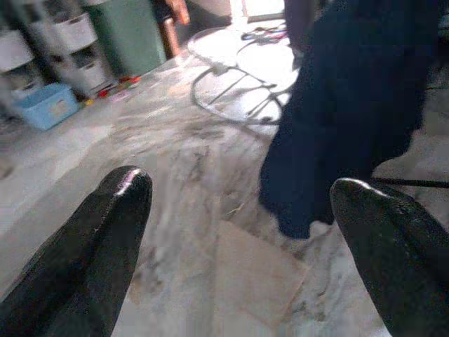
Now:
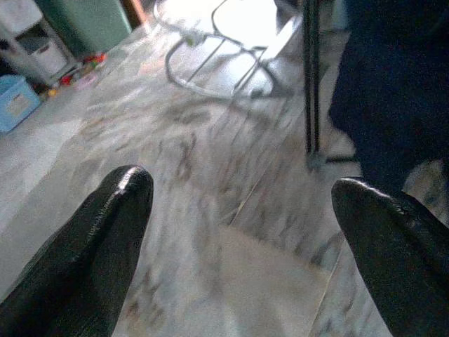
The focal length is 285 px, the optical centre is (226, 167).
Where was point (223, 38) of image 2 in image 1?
[244, 73]
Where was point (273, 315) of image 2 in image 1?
[257, 294]
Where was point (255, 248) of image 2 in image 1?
[248, 240]
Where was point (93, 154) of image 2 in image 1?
[118, 155]
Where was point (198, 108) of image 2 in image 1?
[214, 127]
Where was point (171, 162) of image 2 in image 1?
[185, 167]
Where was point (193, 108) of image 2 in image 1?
[211, 127]
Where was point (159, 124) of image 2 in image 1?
[179, 137]
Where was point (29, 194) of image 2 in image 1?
[57, 181]
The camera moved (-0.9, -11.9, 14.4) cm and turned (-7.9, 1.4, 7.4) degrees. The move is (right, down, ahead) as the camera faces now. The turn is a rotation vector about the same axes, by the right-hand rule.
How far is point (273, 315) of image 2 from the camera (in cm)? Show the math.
Same point in image 1: (257, 294)
Lens distortion: small
Corrected for the turn = (257, 294) rotated by (7.9, -1.4, -7.4) degrees = (261, 245)
Shift in y = 245 - 315 = -70 px
Pixels from centre = 245 - 167 = 78 px
Depth = (focal length * move down - pixels from centre * move ahead) / shift = (285 * (-11.9) - 78 * 14.4) / (-70) = (-3391.5 - 1123.2) / (-70) = -4514.7 / (-70) = 64.5 cm
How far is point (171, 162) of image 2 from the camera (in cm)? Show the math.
Same point in image 1: (185, 167)
Lens distortion: small
Corrected for the turn = (185, 167) rotated by (7.9, -1.4, -7.4) degrees = (175, 133)
Shift in y = 133 - 162 = -29 px
Pixels from centre = 133 - 167 = -34 px
Depth = (focal length * move down - pixels from centre * move ahead) / shift = (285 * (-11.9) - (-34) * 14.4) / (-29) = (-3391.5 - (-489.6)) / (-29) = -2901.9 / (-29) = 100.1 cm
